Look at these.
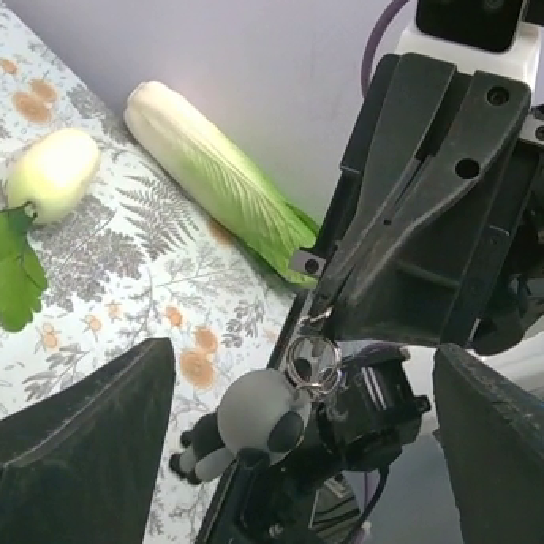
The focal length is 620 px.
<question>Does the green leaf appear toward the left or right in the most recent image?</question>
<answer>left</answer>
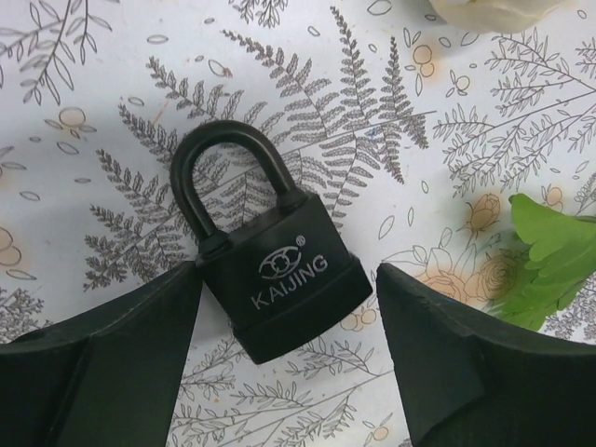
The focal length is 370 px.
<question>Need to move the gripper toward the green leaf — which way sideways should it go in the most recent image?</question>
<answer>right</answer>
